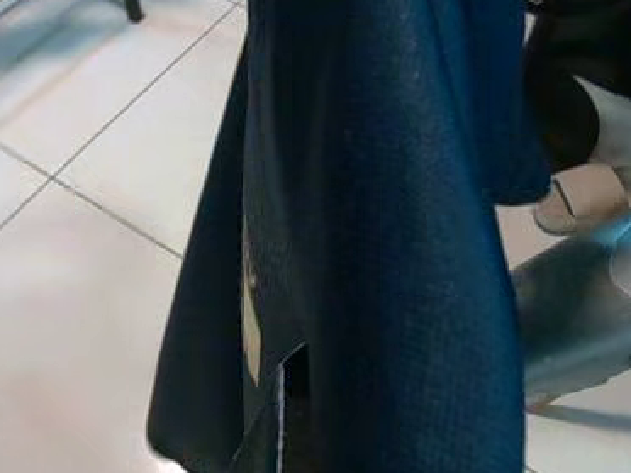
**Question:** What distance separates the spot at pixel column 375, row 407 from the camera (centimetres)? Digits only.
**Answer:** 6.7

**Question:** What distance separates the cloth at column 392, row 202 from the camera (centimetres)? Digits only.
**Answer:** 7.1

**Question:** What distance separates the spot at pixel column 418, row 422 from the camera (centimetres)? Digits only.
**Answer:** 6.5

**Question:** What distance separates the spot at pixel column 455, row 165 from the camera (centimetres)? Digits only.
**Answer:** 7.2

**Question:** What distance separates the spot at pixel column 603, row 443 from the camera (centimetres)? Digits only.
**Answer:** 96.4

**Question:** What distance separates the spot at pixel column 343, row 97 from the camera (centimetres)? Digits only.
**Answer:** 7.8

